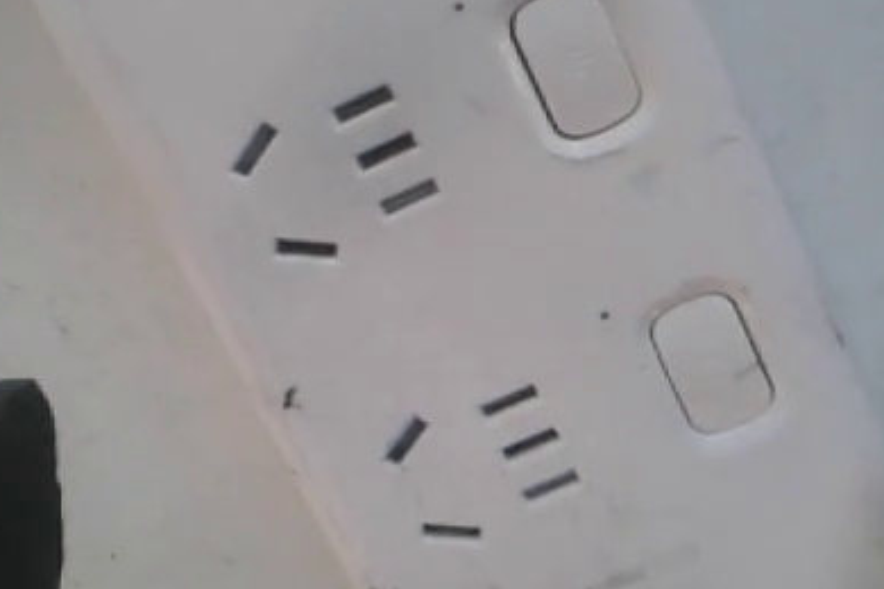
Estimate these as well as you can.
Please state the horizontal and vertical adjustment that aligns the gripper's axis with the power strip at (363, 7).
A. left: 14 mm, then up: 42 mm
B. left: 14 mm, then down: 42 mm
A.
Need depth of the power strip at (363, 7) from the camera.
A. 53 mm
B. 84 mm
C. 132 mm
C.
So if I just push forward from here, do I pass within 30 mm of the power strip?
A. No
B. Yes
A.
